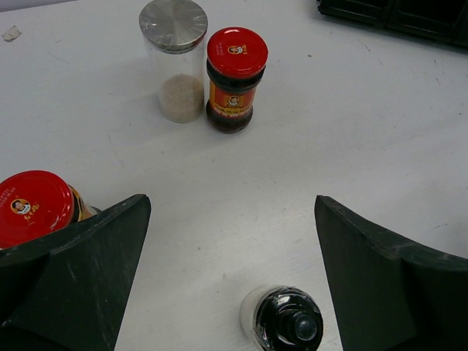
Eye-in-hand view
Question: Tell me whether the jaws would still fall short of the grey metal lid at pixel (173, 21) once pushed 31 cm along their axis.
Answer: no

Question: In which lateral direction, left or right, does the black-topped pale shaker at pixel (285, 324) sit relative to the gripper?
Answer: right

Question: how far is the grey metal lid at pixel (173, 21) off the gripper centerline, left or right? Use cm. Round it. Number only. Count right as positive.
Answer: -7

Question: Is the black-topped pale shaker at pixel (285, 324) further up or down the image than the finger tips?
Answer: down

